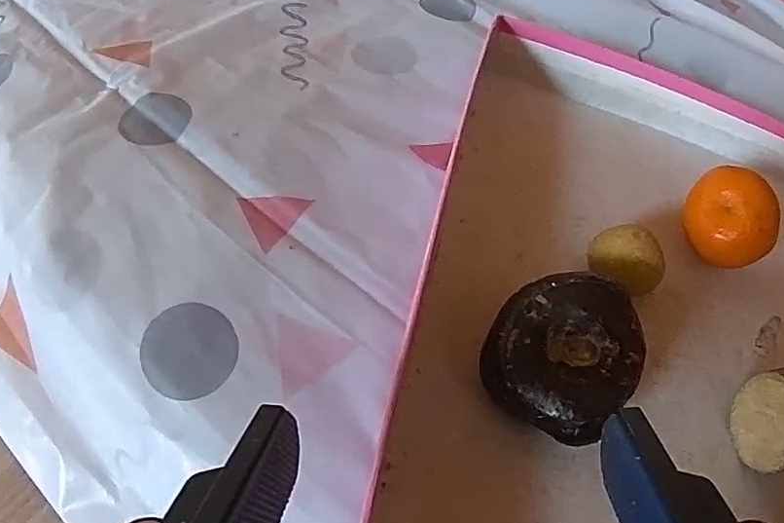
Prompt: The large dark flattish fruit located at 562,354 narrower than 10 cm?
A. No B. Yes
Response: B. Yes

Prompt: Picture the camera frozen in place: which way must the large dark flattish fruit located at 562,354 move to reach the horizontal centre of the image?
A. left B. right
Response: A. left

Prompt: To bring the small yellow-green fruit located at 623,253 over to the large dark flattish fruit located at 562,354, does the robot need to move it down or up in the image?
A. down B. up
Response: A. down

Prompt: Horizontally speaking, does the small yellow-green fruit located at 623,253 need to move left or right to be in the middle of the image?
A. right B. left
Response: B. left

